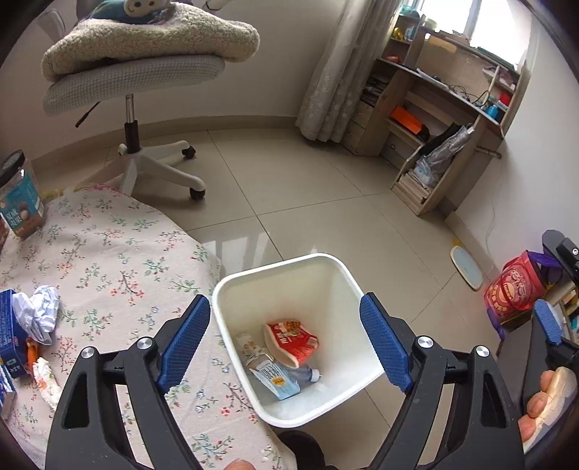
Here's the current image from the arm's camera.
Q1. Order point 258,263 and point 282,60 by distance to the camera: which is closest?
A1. Point 258,263

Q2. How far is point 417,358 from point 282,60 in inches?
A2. 57.6 inches

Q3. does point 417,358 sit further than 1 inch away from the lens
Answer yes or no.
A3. Yes

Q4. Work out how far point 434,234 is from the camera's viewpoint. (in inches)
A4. 41.1 inches

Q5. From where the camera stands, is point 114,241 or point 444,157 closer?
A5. Point 114,241

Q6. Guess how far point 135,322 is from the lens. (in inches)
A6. 9.0 inches

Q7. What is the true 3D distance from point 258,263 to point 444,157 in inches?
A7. 39.5 inches

